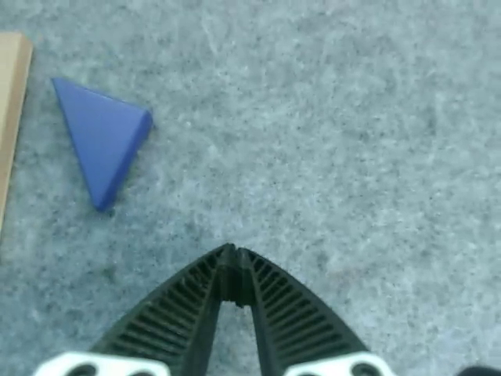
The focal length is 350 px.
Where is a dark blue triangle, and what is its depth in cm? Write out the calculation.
Pixel: (102, 148)
Opposite edges: (74, 146), (152, 120)
Size in the image = √((152 - 74)² + (146 - 120)²) = 82 px
Real size ≈ 3.3 cm
Depth = focal length · real size / size in the image = 350 · 3.3 / 82 = 14.1 cm
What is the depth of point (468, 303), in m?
0.136
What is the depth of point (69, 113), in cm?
15.1
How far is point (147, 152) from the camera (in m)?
0.155
